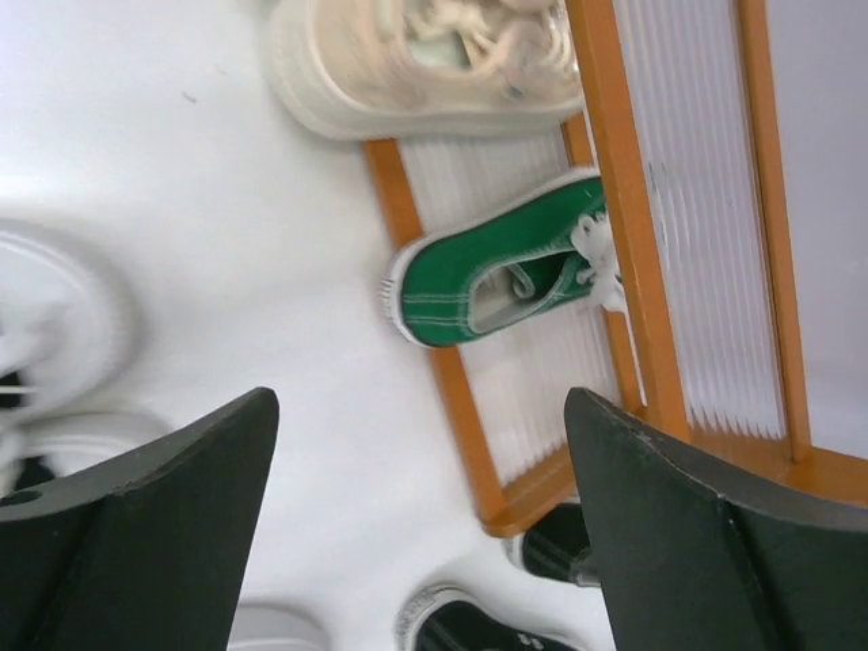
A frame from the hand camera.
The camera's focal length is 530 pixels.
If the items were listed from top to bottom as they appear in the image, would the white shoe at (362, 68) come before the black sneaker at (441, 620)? yes
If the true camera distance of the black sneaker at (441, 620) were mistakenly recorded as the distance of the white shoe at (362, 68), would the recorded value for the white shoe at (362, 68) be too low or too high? too high
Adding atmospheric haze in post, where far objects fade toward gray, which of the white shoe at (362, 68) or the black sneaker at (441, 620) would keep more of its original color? the white shoe
